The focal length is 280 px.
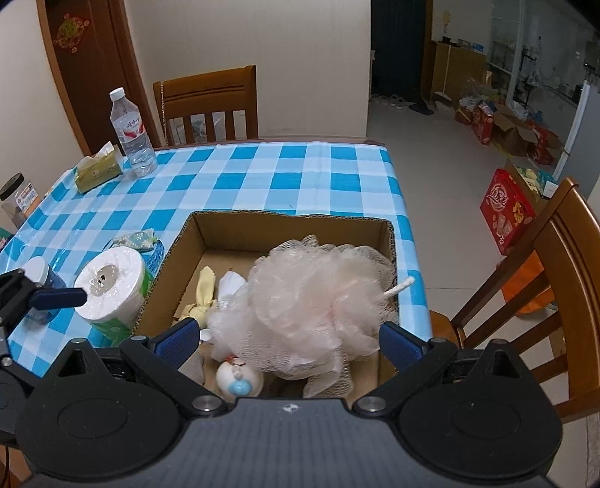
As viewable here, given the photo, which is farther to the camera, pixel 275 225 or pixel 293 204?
pixel 293 204

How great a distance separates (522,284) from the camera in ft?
3.29

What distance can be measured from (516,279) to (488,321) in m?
0.86

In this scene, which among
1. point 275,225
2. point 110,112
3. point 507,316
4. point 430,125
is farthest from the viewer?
point 430,125

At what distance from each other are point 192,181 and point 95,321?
1.251 feet

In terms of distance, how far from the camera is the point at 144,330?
0.864ft

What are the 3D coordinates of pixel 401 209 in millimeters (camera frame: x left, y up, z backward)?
(-188, 82, -446)

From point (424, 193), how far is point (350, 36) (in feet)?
3.98

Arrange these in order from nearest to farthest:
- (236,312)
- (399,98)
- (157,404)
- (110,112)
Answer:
(157,404)
(236,312)
(110,112)
(399,98)

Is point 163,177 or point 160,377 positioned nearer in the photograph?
point 160,377

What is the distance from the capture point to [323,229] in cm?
33.8

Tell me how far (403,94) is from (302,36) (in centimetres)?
215.0

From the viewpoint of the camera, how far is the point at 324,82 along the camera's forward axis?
1.75 m

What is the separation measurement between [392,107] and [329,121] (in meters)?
1.29

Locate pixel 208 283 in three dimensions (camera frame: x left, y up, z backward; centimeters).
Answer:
(9.8, -3.2, -32.5)

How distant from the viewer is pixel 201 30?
1460 millimetres

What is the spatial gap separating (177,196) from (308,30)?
174.8 cm

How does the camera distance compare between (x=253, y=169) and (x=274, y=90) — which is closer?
(x=253, y=169)

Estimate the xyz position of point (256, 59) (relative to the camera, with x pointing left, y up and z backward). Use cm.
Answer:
(24.9, 144.2, -165.0)

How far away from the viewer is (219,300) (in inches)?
11.52

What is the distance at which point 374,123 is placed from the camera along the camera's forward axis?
94.31 inches

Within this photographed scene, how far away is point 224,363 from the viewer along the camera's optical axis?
0.800 ft

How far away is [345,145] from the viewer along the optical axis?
1.957ft
